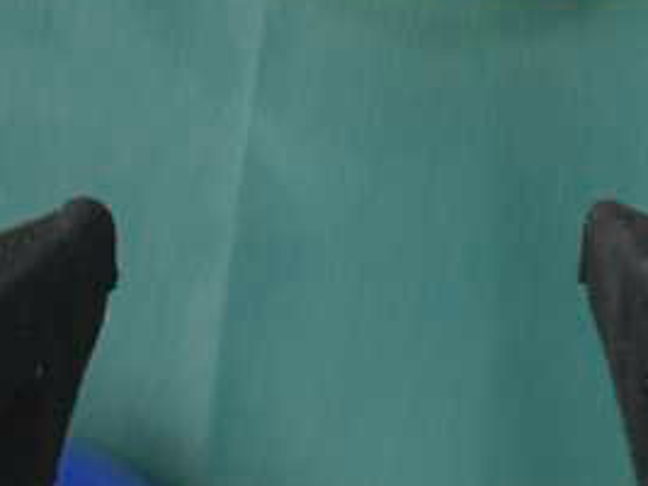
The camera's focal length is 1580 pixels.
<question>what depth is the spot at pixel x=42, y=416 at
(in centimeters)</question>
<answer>13.6 cm</answer>
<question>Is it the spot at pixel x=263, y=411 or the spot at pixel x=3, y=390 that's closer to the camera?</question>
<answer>the spot at pixel x=3, y=390</answer>
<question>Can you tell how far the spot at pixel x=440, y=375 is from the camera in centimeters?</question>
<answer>23.4 cm</answer>
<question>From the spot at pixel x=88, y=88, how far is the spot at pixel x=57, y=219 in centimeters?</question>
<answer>10.3 cm</answer>
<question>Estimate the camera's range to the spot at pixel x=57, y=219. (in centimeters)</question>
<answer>14.2 cm</answer>
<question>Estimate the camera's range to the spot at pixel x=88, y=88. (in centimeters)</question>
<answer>24.2 cm</answer>
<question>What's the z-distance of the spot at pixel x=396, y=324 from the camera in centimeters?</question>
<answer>23.5 cm</answer>
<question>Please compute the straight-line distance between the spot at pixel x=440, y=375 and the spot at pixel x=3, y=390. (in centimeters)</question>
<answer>11.8 cm</answer>
